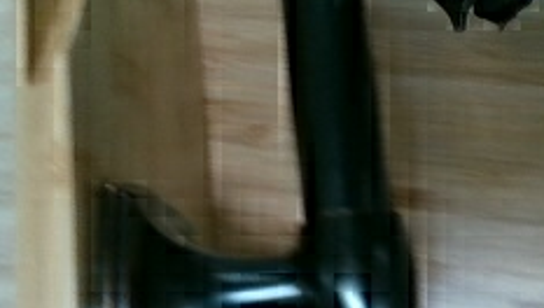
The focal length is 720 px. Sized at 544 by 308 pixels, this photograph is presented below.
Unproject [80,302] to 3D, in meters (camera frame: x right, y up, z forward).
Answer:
(-0.036, -0.028, 0.142)

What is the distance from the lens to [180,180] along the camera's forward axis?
213 mm

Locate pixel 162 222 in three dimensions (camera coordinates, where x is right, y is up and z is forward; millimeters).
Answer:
(-24, -15, 164)

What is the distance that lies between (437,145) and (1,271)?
0.144m

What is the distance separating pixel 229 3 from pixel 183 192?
0.073 metres

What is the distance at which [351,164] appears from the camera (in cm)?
16.4

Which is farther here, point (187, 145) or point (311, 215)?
point (187, 145)

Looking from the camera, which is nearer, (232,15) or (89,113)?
(89,113)

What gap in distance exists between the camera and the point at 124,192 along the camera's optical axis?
16.2 centimetres

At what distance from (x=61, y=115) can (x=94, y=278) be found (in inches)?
1.33

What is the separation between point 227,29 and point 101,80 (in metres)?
0.084

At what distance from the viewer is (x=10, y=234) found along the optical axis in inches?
9.49

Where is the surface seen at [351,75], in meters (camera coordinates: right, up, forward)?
(0.019, 0.019, 0.170)

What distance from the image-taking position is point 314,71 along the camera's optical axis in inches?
6.79

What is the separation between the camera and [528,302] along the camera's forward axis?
0.205m

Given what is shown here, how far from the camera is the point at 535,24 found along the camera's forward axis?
222 millimetres

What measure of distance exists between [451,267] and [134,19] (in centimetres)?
11.5

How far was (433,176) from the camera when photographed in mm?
219

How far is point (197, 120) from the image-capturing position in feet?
0.768

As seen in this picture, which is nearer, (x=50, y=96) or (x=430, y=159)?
(x=50, y=96)

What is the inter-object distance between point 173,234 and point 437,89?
0.338ft
